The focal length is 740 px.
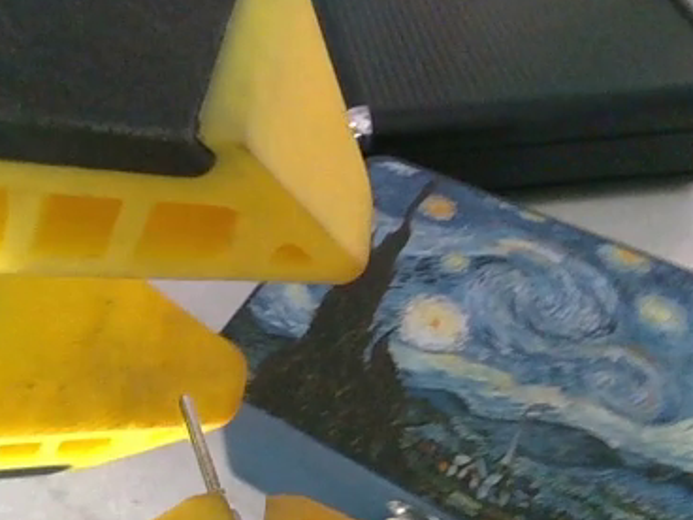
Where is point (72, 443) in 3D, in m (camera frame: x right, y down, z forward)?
(-0.049, 0.033, 0.127)

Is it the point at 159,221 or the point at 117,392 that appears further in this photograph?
the point at 117,392

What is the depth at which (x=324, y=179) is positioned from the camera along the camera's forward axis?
0.262 feet

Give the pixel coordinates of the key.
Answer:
[200,460]

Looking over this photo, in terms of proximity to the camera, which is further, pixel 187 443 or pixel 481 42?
pixel 481 42

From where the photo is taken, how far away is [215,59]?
0.068 meters

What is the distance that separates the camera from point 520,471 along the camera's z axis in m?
0.224

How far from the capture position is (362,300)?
0.262 meters

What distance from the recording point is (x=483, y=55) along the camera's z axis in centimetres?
37.9

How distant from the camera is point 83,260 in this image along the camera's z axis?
0.236 feet

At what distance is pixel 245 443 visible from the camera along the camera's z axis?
26.2 cm

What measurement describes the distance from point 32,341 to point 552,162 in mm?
302

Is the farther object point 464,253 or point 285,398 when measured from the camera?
point 464,253

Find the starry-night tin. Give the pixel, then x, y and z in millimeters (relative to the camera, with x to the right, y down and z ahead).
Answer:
(552, 392), at (64, 42, 242)

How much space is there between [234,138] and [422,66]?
0.322 metres

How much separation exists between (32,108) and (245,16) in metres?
0.026

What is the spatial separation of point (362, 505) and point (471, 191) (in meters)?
0.129

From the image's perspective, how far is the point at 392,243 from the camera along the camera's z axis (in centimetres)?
28.0

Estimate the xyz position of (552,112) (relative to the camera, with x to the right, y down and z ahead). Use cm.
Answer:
(9.4, -6.8, 35.8)
